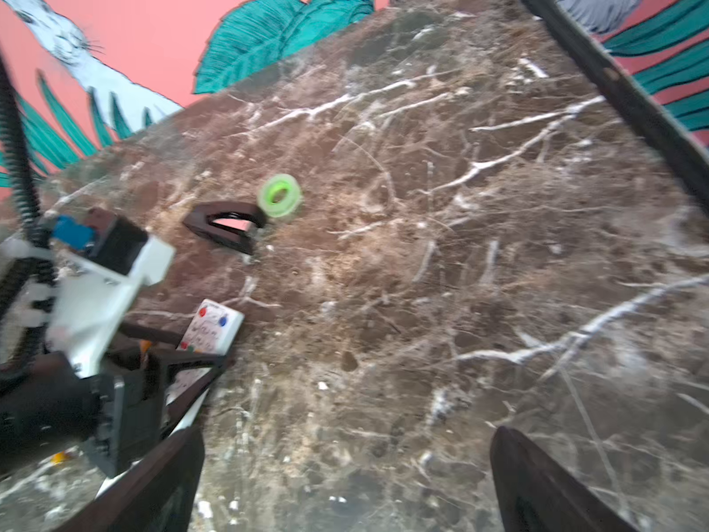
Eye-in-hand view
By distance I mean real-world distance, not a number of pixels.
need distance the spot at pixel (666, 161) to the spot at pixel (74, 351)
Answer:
about 0.458 m
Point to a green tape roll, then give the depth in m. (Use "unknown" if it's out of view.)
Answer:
(280, 195), 0.363 m
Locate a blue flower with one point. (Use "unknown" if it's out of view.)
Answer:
unknown
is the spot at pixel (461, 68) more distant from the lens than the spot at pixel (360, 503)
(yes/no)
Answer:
yes
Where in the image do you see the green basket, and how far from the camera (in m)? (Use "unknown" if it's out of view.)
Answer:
unknown
